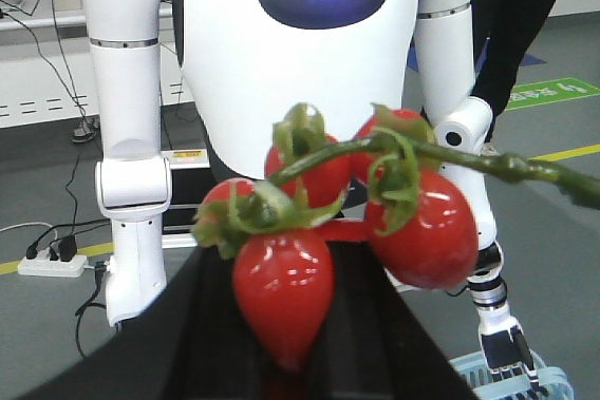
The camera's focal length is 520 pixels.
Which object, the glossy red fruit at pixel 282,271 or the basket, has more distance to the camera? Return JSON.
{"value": "basket"}
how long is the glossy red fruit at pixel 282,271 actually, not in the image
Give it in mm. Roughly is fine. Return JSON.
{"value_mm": 24}
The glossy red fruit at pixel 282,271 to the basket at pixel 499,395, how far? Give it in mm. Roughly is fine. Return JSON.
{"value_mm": 1044}
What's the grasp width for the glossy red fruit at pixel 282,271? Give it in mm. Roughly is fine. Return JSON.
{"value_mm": 16}
